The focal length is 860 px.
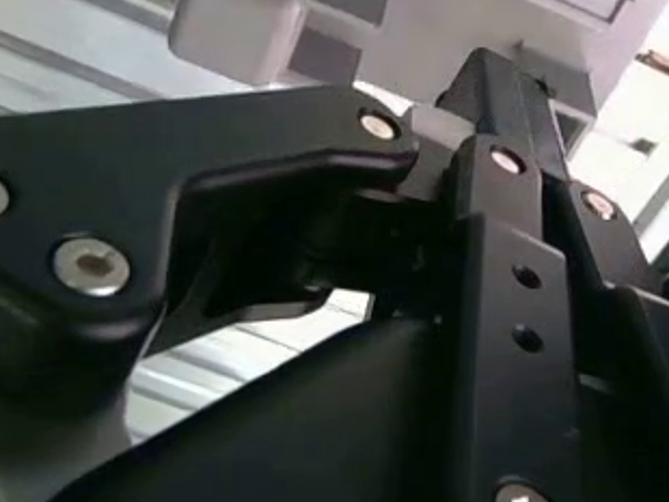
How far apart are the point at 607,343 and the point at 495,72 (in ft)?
0.227

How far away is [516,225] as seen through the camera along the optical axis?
0.354 feet

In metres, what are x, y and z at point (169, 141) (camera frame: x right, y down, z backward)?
(-0.018, -0.012, -0.095)

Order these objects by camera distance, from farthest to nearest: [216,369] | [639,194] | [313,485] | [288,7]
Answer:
[216,369] → [639,194] → [288,7] → [313,485]

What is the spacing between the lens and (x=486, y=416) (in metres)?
0.074

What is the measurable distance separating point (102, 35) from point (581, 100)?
0.699 ft

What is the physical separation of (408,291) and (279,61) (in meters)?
0.125

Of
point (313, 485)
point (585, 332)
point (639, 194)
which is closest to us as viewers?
point (313, 485)

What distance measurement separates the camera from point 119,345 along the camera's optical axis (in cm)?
7.5

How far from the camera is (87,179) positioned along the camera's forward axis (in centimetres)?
8.5

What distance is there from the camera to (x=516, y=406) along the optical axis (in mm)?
77

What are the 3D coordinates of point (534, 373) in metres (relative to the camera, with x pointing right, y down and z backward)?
(0.019, 0.012, -0.082)

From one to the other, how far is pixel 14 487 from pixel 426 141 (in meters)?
0.078

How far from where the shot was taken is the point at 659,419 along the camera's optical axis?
8.7cm

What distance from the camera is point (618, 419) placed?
3.66 inches

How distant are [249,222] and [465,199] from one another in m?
0.027

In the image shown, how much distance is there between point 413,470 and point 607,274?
0.046 meters

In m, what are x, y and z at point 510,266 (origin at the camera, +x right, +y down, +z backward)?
(0.020, 0.002, -0.096)

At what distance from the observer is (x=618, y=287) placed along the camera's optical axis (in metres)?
0.105

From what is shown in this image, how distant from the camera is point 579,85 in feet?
1.125

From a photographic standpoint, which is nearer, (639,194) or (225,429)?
(225,429)

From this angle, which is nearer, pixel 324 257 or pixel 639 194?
pixel 324 257
